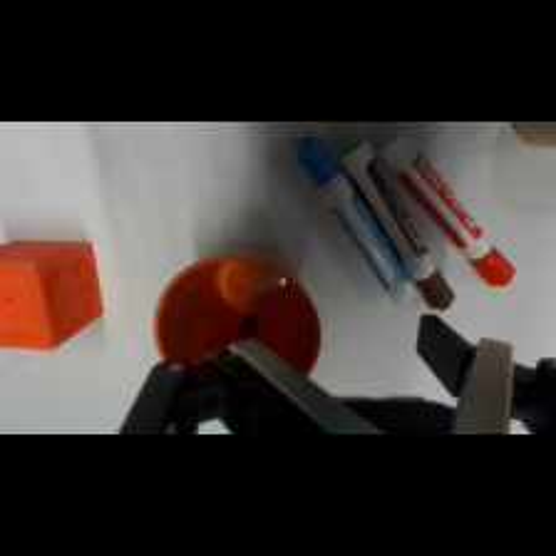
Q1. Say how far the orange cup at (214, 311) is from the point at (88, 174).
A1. The distance from the orange cup at (214, 311) to the point at (88, 174) is 123 mm.

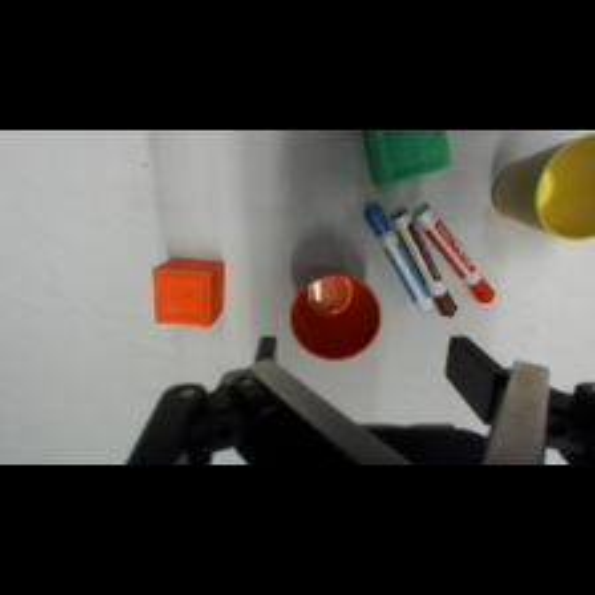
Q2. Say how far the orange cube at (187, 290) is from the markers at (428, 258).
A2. The distance from the orange cube at (187, 290) to the markers at (428, 258) is 241 mm.

